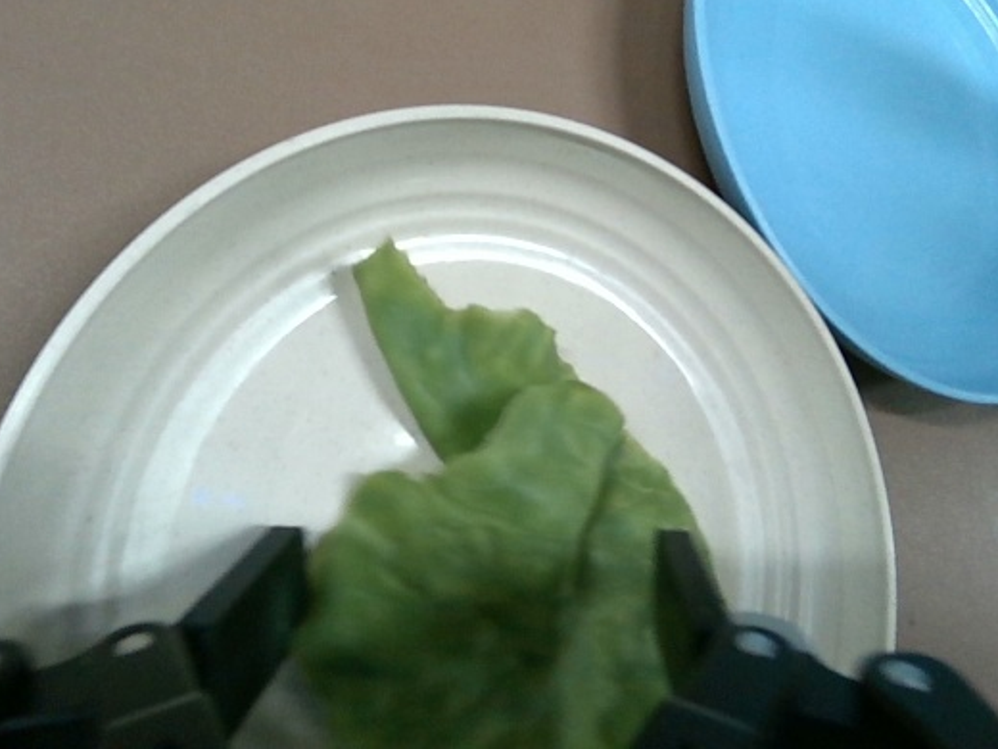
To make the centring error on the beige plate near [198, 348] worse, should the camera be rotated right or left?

Right

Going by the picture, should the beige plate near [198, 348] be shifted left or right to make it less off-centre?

Right

